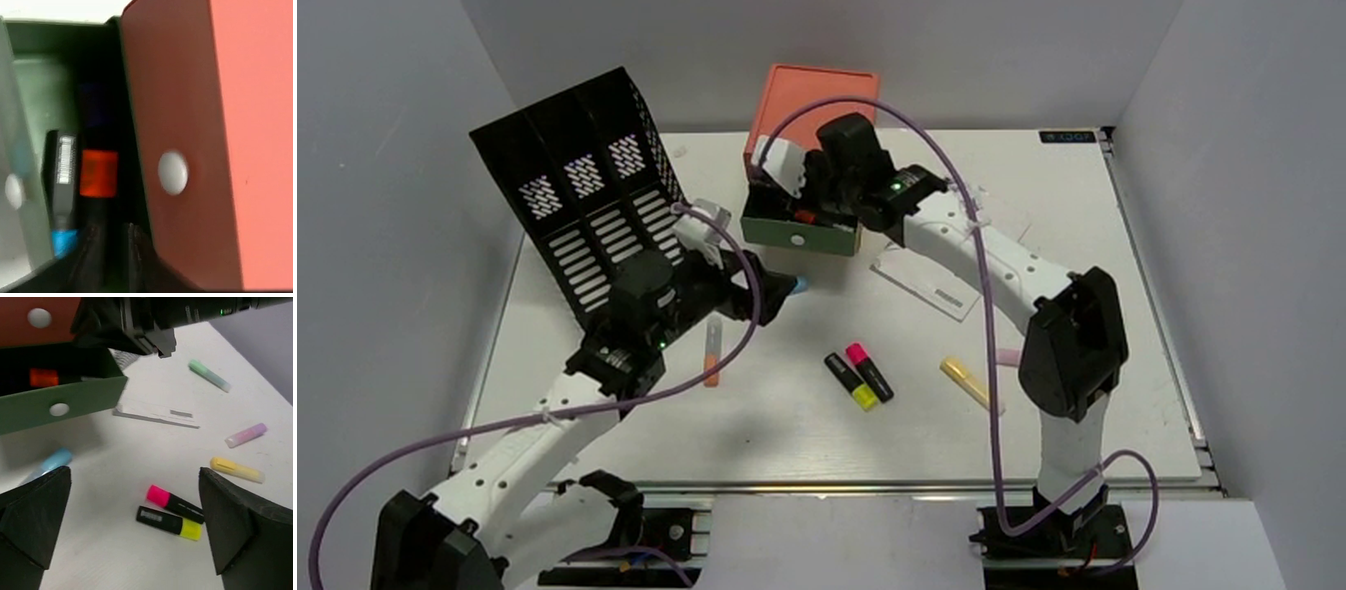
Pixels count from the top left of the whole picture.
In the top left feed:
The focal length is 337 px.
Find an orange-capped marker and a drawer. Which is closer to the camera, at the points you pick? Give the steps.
Orange-capped marker: at (99, 174), depth ≈ 24.2 cm
Drawer: at (15, 115), depth ≈ 18.6 cm
Comparison: 18.6 < 24.2
Answer: drawer
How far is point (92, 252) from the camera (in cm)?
10.8
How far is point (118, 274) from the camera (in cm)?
25.9
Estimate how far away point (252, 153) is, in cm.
15.1
